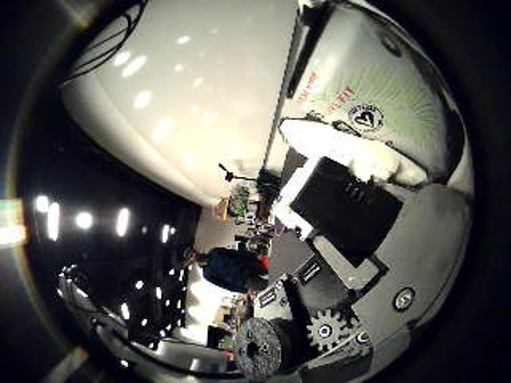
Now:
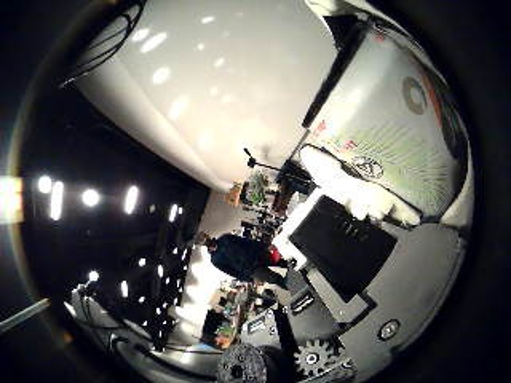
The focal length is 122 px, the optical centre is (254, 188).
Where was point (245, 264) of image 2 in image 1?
[236, 275]
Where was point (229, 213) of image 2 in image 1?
[221, 229]
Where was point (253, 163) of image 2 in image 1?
[230, 177]
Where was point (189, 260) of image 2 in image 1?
[187, 281]
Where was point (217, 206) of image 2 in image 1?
[208, 223]
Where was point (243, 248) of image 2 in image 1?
[233, 258]
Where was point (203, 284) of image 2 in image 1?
[205, 304]
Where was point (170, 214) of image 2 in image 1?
[162, 235]
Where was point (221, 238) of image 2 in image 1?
[211, 252]
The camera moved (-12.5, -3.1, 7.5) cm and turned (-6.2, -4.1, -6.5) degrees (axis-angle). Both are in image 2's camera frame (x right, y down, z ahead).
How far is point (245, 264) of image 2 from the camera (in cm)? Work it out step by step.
Match in image 1: (236, 275)
Lens distortion: too large to triangulate
Depth by eye: about 134.1 cm
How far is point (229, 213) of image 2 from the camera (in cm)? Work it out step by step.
Match in image 1: (221, 229)
Lens distortion: small
With the camera's turn undone = (221, 229) rotated by (6.2, 4.1, 6.5) degrees = (227, 211)
Parallax in x = 227 - 229 = -2 px, too small to triangulate
Depth by eye: about 644.2 cm
